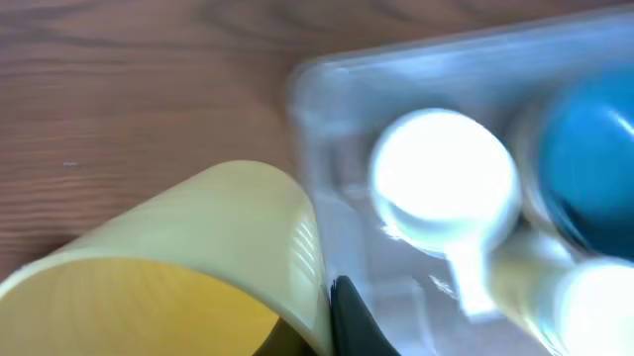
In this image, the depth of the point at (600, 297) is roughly 21.3 cm.
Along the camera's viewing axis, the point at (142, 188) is 34.8 cm out.
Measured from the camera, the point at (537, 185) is 25.9 cm away.
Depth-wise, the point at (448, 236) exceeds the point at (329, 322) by 22.3 cm.
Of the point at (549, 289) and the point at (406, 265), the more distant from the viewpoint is the point at (406, 265).
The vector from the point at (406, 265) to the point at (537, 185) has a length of 14.6 cm.
